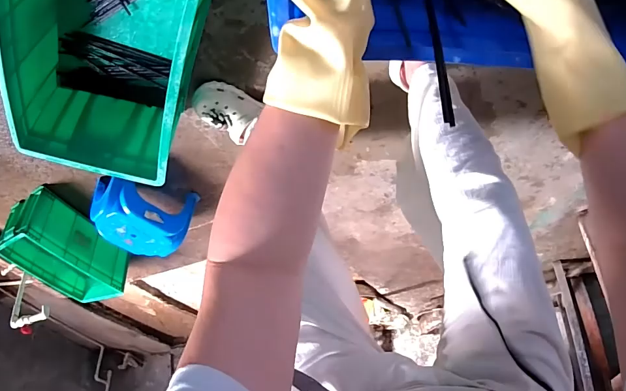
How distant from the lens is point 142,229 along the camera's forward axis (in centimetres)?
115.7

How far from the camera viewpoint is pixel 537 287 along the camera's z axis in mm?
418

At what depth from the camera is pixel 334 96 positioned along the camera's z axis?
28.1 centimetres

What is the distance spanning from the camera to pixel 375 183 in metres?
1.128

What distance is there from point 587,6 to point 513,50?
93mm

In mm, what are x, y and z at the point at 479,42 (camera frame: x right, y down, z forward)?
(154, -147, 338)

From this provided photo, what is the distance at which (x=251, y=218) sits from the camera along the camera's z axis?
10.96 inches

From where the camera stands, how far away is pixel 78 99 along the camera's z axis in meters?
0.792

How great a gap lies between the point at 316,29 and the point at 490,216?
1.047 feet

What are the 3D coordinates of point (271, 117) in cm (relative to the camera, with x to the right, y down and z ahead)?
(-3.1, -5.7, 29.2)

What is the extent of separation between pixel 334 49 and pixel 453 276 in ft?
1.155

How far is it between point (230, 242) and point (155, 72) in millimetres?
657

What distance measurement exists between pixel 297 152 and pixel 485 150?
360 millimetres

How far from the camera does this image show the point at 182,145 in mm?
1099

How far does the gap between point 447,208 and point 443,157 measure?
82 mm

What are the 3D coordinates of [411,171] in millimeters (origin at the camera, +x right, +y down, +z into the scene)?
(167, -41, 669)

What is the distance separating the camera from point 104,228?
3.748 ft

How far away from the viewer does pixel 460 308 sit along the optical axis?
0.473 m
